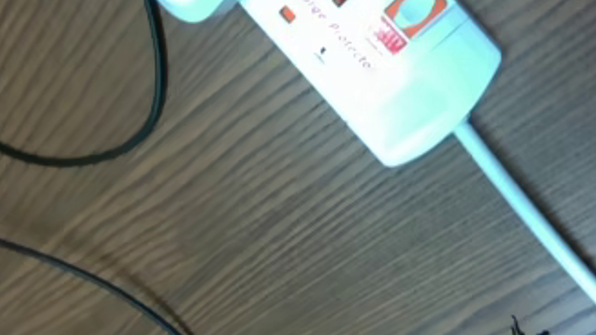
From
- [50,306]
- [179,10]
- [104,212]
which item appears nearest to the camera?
[179,10]

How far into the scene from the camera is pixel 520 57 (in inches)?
10.16

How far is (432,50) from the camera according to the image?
241 millimetres

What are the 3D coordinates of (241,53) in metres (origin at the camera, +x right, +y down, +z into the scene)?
(-0.029, -0.057, 0.294)

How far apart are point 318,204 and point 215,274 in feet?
0.261

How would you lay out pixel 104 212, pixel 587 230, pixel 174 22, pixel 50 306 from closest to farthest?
pixel 587 230, pixel 174 22, pixel 104 212, pixel 50 306

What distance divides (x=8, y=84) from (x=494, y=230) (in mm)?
285

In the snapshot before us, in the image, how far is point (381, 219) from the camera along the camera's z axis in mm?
301

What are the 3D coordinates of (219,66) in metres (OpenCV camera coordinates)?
(-0.040, -0.052, 0.299)

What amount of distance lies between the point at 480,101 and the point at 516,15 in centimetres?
3.8

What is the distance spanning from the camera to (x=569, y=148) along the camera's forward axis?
0.869 ft

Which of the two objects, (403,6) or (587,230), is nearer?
(403,6)

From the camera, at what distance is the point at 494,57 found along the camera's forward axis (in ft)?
0.792

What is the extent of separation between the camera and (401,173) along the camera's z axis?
0.290m

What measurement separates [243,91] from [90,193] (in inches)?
4.88

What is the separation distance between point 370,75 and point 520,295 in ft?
0.430

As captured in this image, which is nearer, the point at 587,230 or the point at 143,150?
the point at 587,230

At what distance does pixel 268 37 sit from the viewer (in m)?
0.287

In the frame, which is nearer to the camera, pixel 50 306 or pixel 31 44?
pixel 31 44

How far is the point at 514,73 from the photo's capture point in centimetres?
26.1

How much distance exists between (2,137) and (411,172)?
251 millimetres

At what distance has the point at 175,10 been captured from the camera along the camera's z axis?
0.237 meters

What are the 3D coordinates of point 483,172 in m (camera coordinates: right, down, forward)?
(0.081, 0.002, 0.269)
